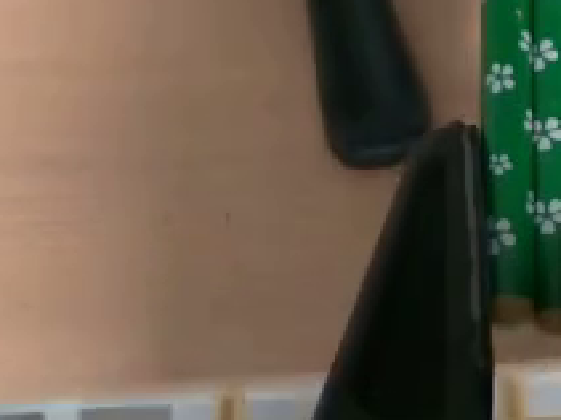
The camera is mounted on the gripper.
For this image, determine the depth of pixel (123, 248).
[A] 68 centimeters [B] 129 centimeters [C] 36 centimeters [D] 19 centimeters
Answer: [D]
Now find how far pixel (277, 213) is from pixel (91, 110).
[A] 5 centimeters [B] 3 centimeters
Answer: [A]
what depth is pixel (136, 152) at
[A] 10 centimeters [B] 20 centimeters [C] 5 centimeters
Answer: [B]
Work out how far pixel (91, 35) is from the camera's viewpoint.
[A] 10 centimeters [B] 21 centimeters
Answer: [B]
Taking depth into account, what's the distance between pixel (296, 91) and pixel (59, 293)?
[A] 3 centimeters [B] 6 centimeters [C] 10 centimeters [D] 4 centimeters
Answer: [B]
Q: distance between pixel (91, 35) and pixel (123, 248)?
[A] 5 centimeters [B] 3 centimeters
Answer: [A]
Range to pixel (59, 293)?
[A] 4 centimeters [B] 9 centimeters [C] 19 centimeters [D] 41 centimeters
Answer: [C]
i need the depth for pixel (91, 110)
[A] 20 centimeters [B] 65 centimeters [C] 44 centimeters [D] 30 centimeters
Answer: [A]
